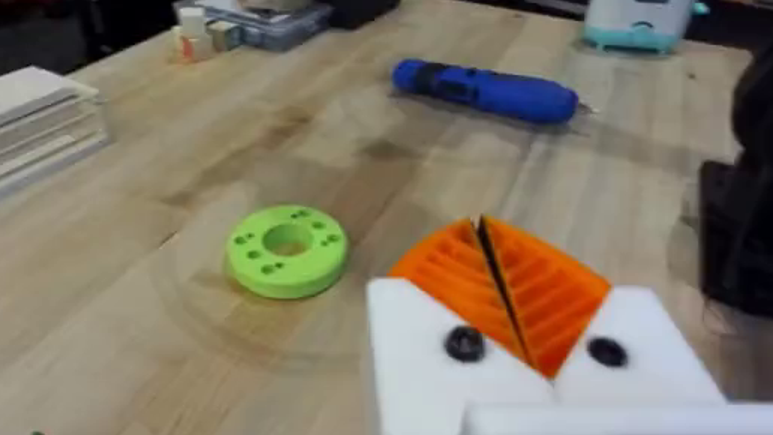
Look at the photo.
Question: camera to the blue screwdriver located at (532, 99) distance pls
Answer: about 574 mm

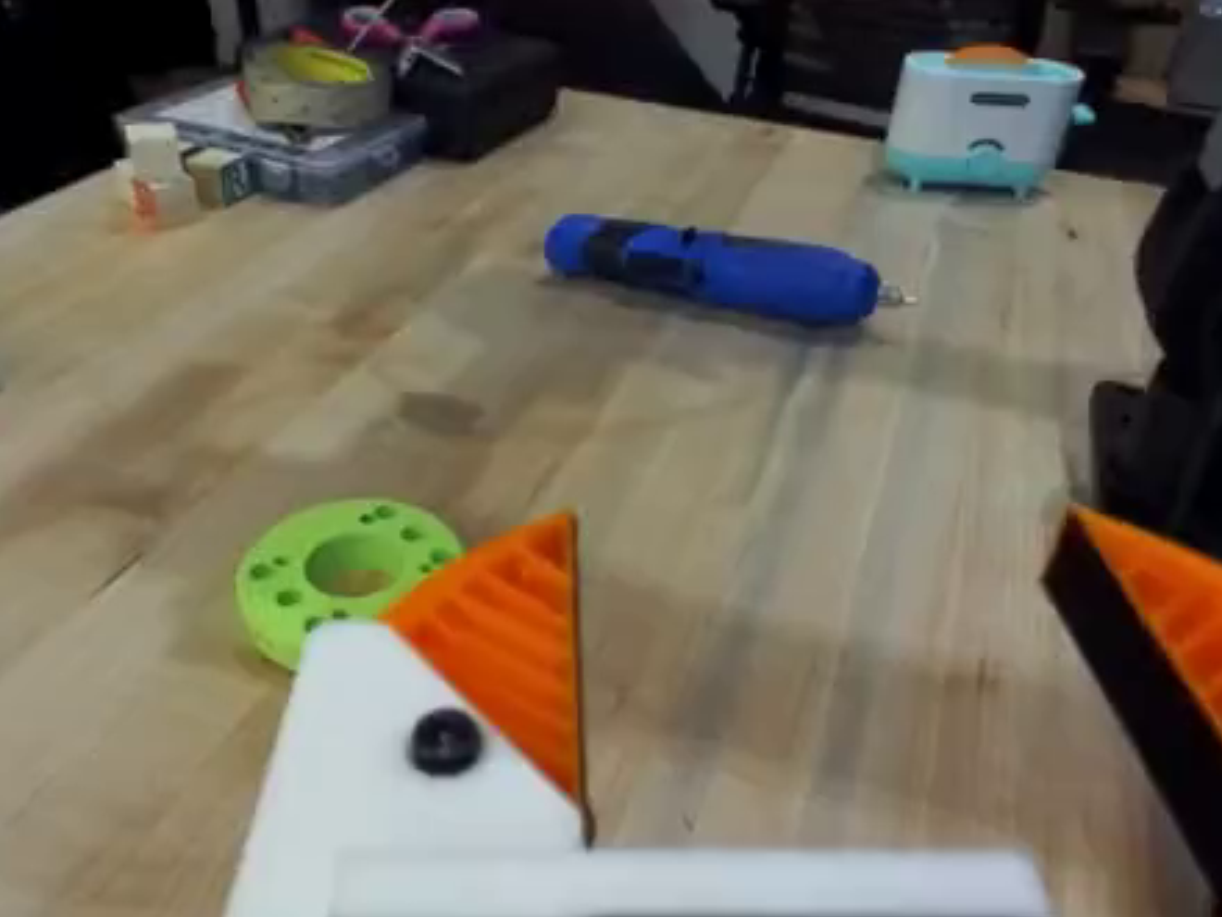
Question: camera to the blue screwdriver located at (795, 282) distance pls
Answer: about 585 mm

